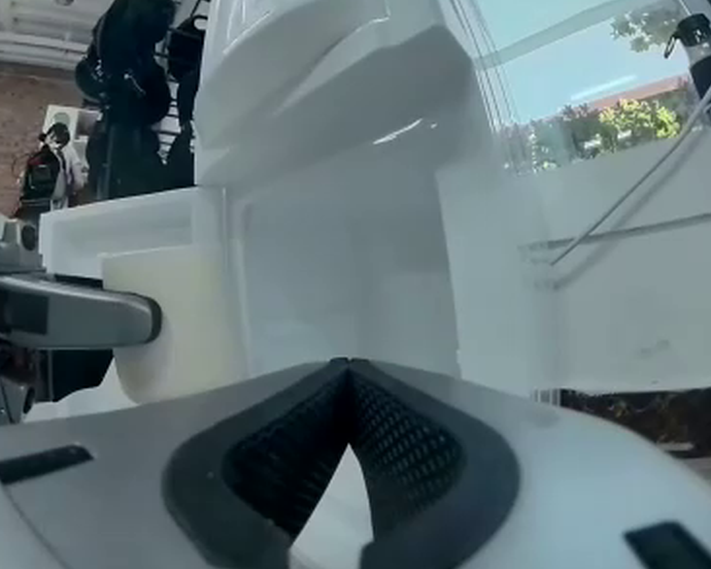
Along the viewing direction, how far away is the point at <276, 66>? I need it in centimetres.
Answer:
That's 15.2 cm.
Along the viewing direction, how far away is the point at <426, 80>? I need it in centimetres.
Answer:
That's 13.4 cm.
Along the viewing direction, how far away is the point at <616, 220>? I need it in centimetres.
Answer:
That's 26.9 cm.
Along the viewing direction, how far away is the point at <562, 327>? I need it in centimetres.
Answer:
That's 33.4 cm.
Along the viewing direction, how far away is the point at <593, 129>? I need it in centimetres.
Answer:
That's 48.5 cm.
